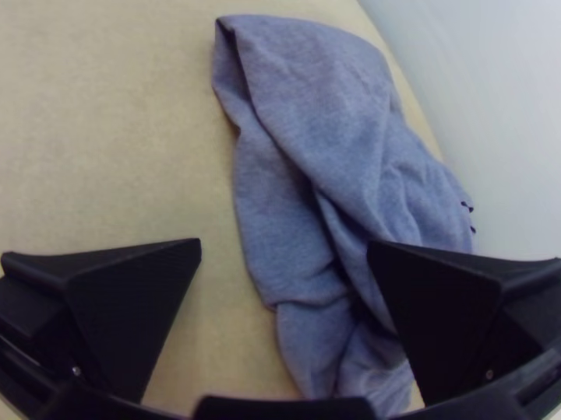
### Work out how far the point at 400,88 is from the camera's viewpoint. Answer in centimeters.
33.4 cm

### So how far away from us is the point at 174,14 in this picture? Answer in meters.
0.133 m

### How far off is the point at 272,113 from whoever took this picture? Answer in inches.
4.8 in

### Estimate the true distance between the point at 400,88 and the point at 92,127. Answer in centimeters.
38.1 cm

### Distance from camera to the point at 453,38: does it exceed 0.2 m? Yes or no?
yes

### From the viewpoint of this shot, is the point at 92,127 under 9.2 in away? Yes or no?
yes

